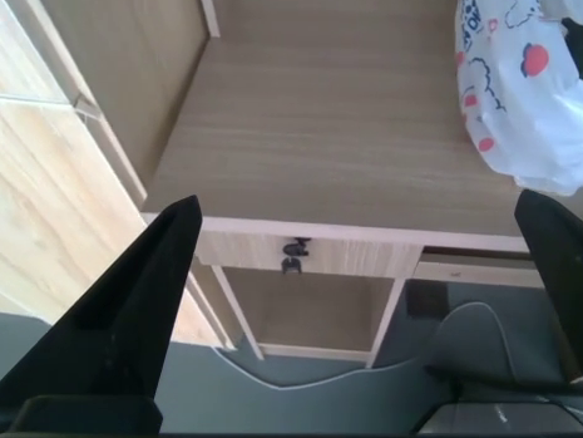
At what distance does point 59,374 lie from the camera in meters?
0.074

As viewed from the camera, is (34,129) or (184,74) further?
(184,74)

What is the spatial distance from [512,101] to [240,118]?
31.1 cm

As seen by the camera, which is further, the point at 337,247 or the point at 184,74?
the point at 184,74

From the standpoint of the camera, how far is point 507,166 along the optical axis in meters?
0.409

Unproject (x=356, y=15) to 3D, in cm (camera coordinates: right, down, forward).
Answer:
(10.3, -32.5, 66.0)

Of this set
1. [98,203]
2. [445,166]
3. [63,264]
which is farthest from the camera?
[63,264]

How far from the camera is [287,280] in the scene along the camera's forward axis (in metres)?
1.041

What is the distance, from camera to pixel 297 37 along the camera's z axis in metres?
0.629

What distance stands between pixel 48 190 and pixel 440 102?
0.506 m

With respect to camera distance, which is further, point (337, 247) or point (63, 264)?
point (63, 264)

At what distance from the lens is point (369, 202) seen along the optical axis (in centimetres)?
44.7

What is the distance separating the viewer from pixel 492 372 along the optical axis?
0.984 metres

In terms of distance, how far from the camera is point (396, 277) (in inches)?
21.73

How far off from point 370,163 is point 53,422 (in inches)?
17.47

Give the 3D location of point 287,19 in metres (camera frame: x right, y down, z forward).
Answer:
(-0.007, -0.314, 0.656)

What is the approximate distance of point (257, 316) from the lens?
0.923 m

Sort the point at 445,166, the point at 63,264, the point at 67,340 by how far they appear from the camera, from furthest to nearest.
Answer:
1. the point at 63,264
2. the point at 445,166
3. the point at 67,340

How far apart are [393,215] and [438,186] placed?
0.068 meters

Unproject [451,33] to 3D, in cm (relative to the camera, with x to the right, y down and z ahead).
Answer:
(24.6, -28.7, 62.9)

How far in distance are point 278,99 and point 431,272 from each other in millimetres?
303

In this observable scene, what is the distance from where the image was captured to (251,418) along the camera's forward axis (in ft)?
3.154

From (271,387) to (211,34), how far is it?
0.777 metres
